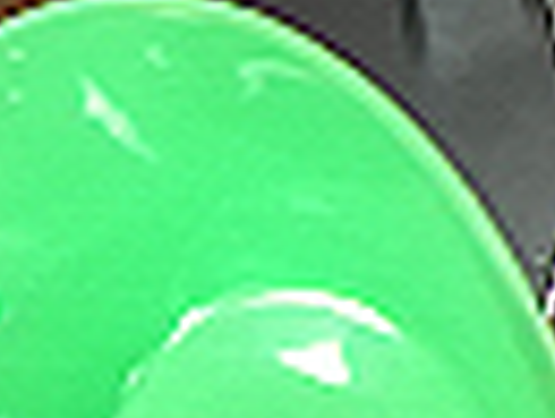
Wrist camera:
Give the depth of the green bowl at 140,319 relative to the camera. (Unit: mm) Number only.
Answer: 213
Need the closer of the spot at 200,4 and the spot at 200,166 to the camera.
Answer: spot at 200,4
